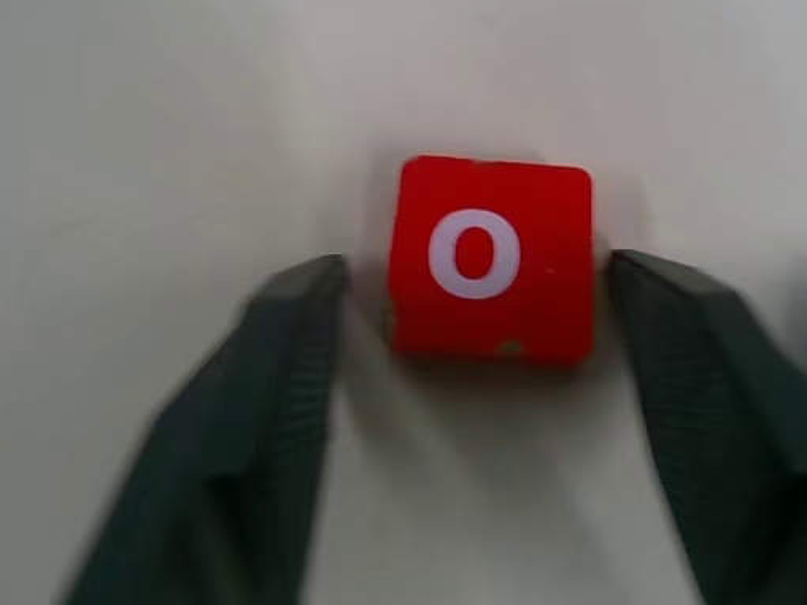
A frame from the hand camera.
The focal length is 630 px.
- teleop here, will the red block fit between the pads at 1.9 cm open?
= no
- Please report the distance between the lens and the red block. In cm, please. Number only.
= 10.0
